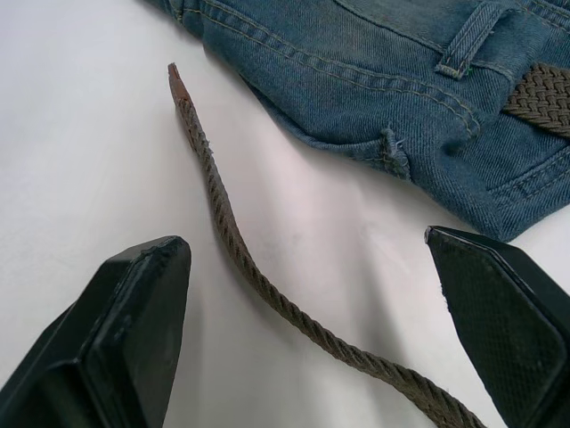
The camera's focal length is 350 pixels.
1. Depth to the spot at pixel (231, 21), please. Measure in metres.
0.176 meters
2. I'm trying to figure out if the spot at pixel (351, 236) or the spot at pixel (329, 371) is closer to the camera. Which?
the spot at pixel (329, 371)
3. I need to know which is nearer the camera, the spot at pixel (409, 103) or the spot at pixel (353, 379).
the spot at pixel (353, 379)
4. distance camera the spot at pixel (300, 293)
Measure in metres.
0.131 meters
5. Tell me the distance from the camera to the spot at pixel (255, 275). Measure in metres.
0.128 meters
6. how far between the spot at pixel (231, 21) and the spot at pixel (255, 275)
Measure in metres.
0.130 meters
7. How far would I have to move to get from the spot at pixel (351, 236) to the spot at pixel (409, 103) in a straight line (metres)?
0.060 meters
